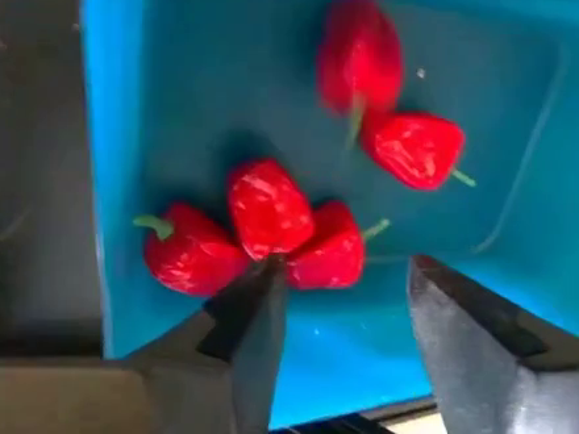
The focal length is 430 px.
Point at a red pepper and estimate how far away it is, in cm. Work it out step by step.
Location: (195, 261)
Edges: (154, 274), (214, 223)
Size in pixels = √((214 - 154)² + (274 - 223)²) = 79 px
True size ≈ 2.6 cm
Depth = focal length · true size / size in pixels = 430 · 2.6 / 79 = 14.2 cm
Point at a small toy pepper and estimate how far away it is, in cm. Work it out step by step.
Location: (411, 142)
Edges: (364, 149), (460, 152)
Size in pixels = √((460 - 364)² + (152 - 149)²) = 96 px
True size ≈ 3.7 cm
Depth = focal length · true size / size in pixels = 430 · 3.7 / 96 = 16.6 cm
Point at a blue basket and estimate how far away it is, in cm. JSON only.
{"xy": [578, 74], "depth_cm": 17.1}
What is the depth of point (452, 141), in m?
0.161
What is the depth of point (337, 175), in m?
0.172
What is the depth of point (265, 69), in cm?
14.4
